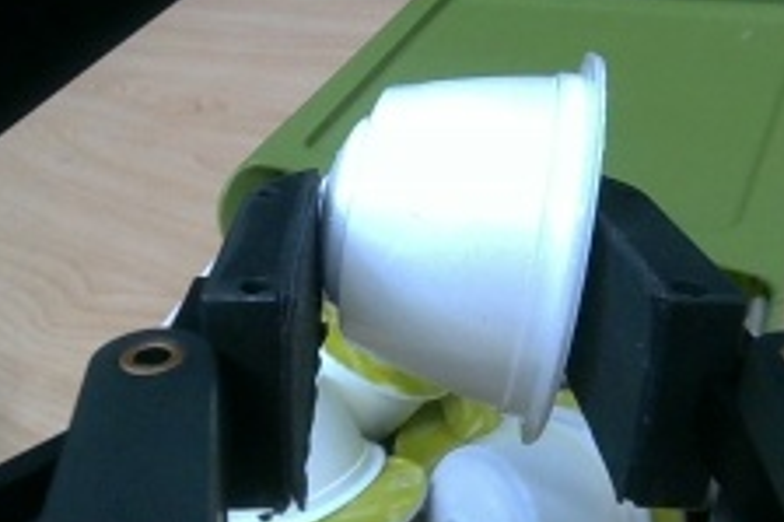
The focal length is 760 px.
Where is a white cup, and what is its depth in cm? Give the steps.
Pixel: (463, 176)
Edges: (325, 209), (587, 253)
Apparent size = √((587 - 325)² + (253 - 209)²) = 266 px
True size ≈ 3.2 cm
Distance from the camera = focal length · true size / apparent size = 760 · 3.2 / 266 = 9.1 cm
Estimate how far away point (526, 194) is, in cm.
8.7
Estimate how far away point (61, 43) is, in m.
1.27
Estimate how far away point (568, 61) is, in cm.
22.8
